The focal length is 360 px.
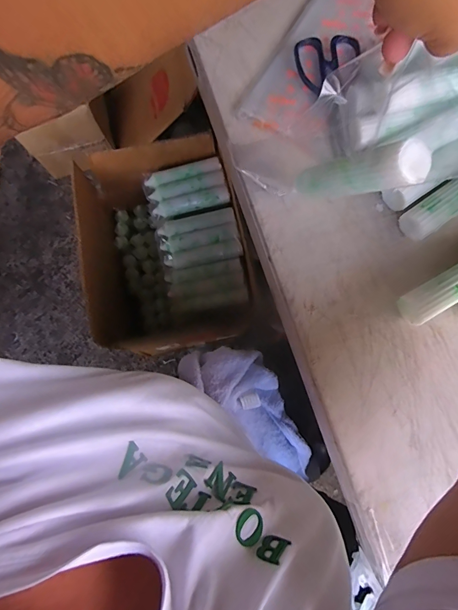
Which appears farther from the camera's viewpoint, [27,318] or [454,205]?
[27,318]

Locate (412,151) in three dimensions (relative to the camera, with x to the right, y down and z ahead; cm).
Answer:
(13.2, -11.1, 25.8)

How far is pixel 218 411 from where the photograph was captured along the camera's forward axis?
316 mm

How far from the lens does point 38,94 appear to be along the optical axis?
151mm

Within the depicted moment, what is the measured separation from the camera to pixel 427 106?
15.17 inches

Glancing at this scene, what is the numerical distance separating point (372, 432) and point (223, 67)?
1.511 feet

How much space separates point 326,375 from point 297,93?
0.34 m

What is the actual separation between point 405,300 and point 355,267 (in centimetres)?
6.2

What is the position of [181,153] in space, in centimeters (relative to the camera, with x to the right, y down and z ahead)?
(-9.5, -30.3, 71.1)

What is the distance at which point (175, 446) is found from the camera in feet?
0.85

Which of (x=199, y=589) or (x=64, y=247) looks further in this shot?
(x=64, y=247)

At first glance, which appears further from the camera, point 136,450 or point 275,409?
point 275,409

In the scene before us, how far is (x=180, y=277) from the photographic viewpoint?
0.70 m

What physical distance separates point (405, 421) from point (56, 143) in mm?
1140

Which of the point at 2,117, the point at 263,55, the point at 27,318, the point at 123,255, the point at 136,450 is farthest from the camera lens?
the point at 27,318

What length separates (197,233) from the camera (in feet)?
2.28

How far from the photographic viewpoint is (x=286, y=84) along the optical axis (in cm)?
43.7

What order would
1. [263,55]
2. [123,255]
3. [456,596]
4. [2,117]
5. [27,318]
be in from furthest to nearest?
[27,318], [123,255], [263,55], [456,596], [2,117]

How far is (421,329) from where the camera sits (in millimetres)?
382

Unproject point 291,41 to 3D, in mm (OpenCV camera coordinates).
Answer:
(79, -333, 451)

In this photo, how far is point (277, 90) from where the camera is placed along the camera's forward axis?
43.7 centimetres

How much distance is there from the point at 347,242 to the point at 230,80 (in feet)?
0.83

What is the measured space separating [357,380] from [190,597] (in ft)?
0.83
